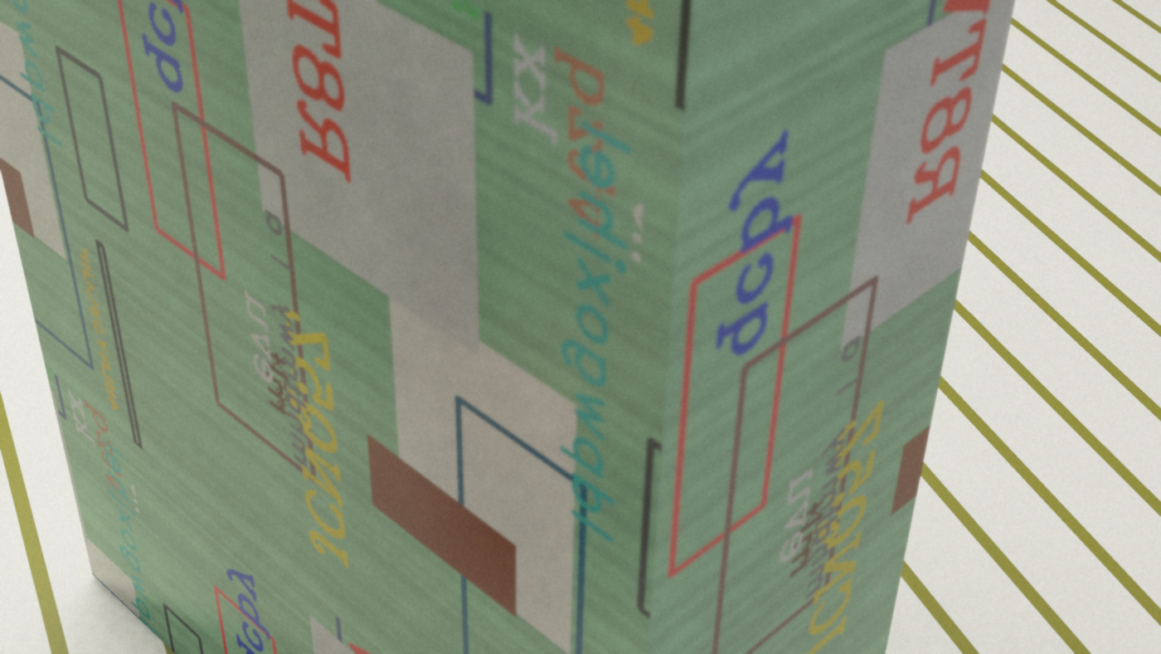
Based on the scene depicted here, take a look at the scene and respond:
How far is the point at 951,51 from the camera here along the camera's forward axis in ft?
0.632

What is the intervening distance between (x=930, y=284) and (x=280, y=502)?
111mm

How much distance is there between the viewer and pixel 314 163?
21.3 cm

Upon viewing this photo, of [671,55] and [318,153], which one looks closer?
[671,55]

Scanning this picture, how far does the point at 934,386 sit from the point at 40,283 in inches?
6.39

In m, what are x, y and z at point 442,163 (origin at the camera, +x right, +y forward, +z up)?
(-0.016, 0.192, 0.019)

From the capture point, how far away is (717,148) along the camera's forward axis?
0.166m

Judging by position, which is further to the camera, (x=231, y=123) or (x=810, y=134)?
(x=231, y=123)

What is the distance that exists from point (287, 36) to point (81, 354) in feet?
0.389

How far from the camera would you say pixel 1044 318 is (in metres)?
0.432

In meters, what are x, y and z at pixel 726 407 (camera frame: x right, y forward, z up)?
(0.017, 0.192, -0.009)

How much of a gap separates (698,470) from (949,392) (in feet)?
0.744

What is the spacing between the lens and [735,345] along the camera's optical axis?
0.187 m

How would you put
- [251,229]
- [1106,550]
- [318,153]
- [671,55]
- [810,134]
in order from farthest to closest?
[1106,550] > [251,229] > [318,153] > [810,134] > [671,55]

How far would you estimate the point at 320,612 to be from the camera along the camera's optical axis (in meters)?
0.275

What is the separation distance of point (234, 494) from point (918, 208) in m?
0.131

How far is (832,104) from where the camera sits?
17.8cm

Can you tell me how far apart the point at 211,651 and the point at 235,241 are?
0.370ft

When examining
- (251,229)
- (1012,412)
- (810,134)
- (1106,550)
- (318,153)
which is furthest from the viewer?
(1012,412)

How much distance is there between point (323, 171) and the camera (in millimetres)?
213

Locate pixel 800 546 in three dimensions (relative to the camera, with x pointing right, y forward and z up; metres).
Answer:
(0.030, 0.226, -0.029)

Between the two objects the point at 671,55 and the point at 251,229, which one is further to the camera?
the point at 251,229

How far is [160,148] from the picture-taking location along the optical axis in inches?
9.57
